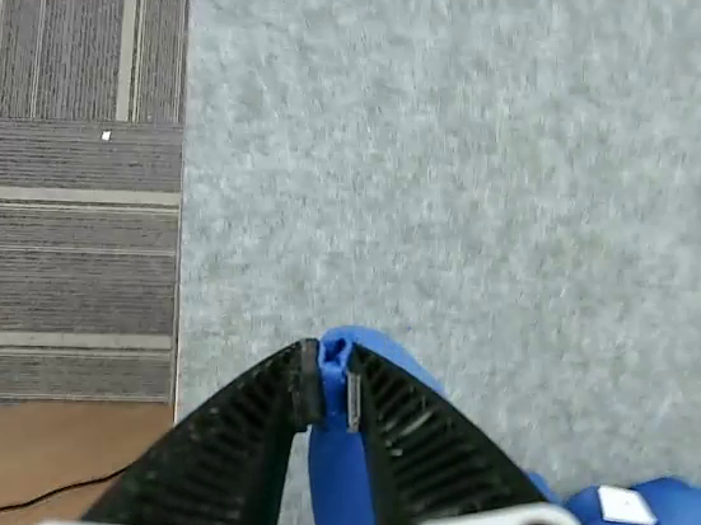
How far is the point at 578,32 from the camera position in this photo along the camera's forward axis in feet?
0.855

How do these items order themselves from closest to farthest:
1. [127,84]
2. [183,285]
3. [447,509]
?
[447,509]
[183,285]
[127,84]

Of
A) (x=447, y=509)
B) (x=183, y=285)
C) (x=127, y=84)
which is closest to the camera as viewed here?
(x=447, y=509)

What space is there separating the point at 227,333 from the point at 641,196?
192mm

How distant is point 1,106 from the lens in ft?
3.786

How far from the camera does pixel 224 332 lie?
0.250 m

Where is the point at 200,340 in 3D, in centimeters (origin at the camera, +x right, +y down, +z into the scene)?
(-6.5, 3.3, 24.9)

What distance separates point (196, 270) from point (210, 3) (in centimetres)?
11.8

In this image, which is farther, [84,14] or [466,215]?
[84,14]

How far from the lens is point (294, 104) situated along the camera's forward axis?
0.254 metres

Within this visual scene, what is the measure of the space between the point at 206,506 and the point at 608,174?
0.232 metres

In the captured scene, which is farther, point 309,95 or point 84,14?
point 84,14

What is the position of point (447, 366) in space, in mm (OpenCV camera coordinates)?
(42, 46, 252)

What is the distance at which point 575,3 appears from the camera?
261 mm

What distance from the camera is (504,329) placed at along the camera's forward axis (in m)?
0.254

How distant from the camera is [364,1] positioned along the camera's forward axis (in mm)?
258

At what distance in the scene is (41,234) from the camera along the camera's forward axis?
44.50 inches

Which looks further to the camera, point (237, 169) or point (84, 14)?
point (84, 14)

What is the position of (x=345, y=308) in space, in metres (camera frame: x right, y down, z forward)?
(-0.002, 0.020, 0.254)

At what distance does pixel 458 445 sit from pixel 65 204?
1.195 m

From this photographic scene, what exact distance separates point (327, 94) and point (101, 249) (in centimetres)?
99.2

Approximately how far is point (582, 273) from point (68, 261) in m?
1.085

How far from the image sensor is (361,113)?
0.255m
